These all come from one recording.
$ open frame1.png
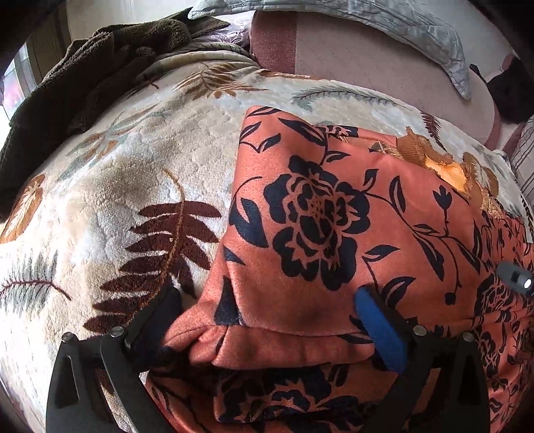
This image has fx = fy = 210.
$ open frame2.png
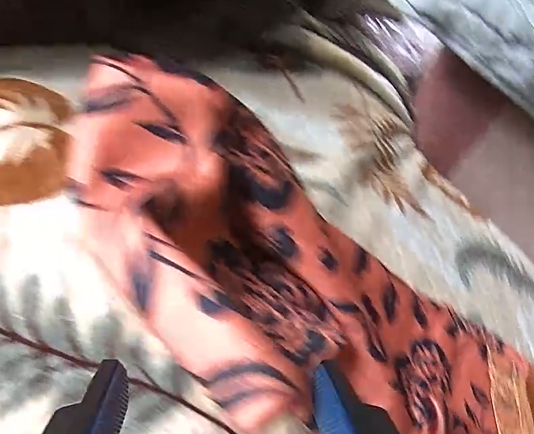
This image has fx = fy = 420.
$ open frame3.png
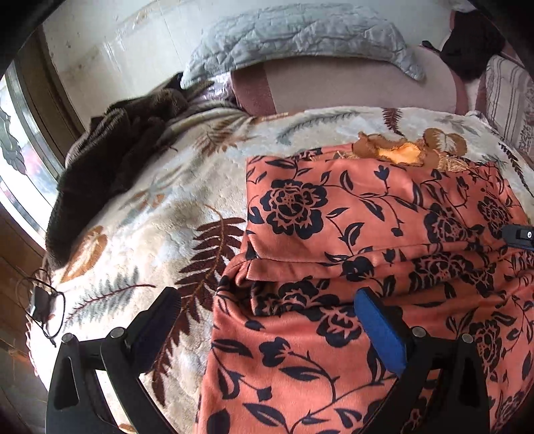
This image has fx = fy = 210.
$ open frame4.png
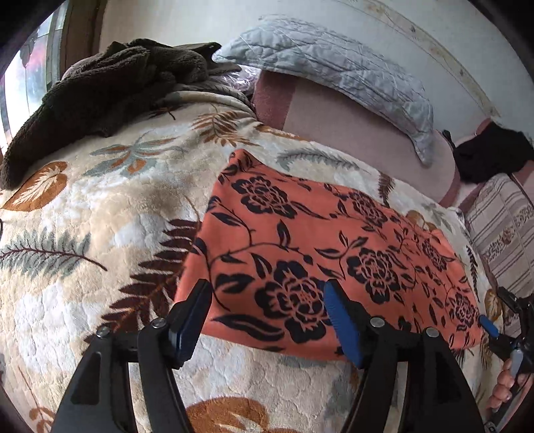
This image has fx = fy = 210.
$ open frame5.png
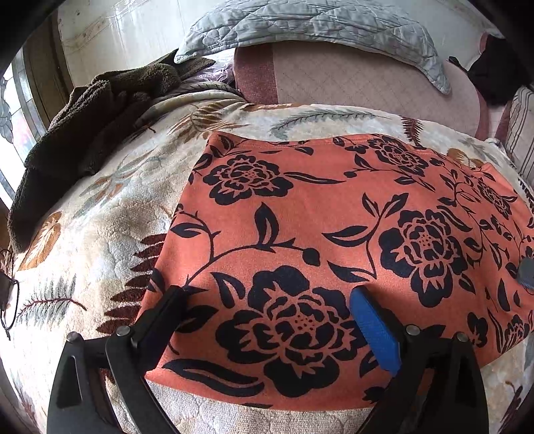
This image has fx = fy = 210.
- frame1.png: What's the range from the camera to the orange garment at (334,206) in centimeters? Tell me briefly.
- 11.1 cm or so.
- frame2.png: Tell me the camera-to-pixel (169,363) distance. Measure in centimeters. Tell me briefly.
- The camera is 18.7 cm from pixel (169,363).
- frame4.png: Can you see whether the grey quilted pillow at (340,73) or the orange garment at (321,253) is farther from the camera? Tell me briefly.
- The grey quilted pillow is further.
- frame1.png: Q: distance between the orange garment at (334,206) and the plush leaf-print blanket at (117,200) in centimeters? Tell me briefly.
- Close to 14.6 cm.
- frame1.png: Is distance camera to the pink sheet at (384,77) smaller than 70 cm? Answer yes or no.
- yes
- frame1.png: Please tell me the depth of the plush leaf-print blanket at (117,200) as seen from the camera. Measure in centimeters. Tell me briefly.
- 11.8 cm.
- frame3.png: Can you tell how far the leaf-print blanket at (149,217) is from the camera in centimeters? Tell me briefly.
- Looks like 24.3 cm.
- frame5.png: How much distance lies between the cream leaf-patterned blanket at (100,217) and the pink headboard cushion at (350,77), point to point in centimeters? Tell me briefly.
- roughly 51.0 cm
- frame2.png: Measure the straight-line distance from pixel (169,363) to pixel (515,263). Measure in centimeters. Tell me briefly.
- About 48.5 cm apart.
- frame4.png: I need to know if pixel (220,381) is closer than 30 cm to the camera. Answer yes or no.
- yes
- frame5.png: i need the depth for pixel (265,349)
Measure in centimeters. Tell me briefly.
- Looks like 8.6 cm.
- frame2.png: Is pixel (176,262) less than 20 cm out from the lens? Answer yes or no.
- yes
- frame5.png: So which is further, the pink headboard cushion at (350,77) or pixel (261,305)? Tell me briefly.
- The more distant is the pink headboard cushion at (350,77).
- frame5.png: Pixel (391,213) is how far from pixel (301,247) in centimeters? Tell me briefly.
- 7.3 cm
